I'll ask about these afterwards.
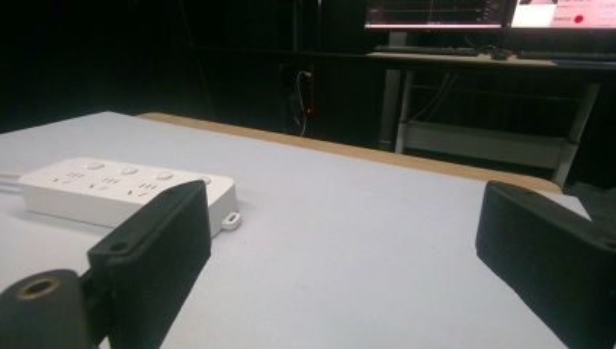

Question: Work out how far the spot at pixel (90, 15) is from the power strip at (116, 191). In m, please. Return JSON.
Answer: {"answer_m": 1.35}

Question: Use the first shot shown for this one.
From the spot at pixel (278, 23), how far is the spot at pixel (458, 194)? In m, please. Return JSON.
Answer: {"answer_m": 1.53}

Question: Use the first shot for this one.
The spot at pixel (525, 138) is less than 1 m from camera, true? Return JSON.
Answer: {"answer": false}

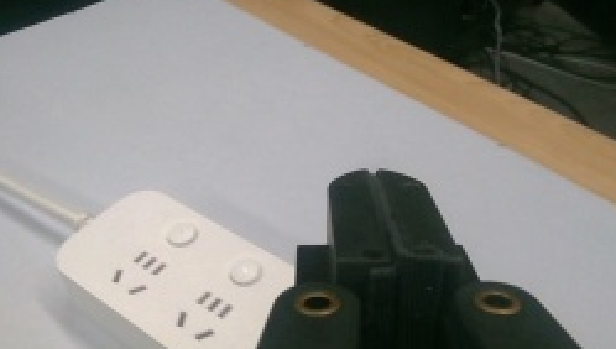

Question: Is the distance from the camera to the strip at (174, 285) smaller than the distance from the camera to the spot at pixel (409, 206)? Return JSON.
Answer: {"answer": false}

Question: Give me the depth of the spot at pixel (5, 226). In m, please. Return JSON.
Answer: {"answer_m": 0.32}

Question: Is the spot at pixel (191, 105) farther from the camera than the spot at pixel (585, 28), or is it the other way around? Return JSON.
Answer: {"answer": "spot at pixel (585, 28)"}

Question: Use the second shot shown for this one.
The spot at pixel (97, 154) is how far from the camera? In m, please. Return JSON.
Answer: {"answer_m": 0.38}

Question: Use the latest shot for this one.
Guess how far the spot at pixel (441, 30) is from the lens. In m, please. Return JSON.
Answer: {"answer_m": 1.74}

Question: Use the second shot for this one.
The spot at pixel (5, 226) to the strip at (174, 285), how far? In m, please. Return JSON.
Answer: {"answer_m": 0.13}

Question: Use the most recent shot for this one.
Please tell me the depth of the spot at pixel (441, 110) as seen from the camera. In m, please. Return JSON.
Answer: {"answer_m": 0.46}

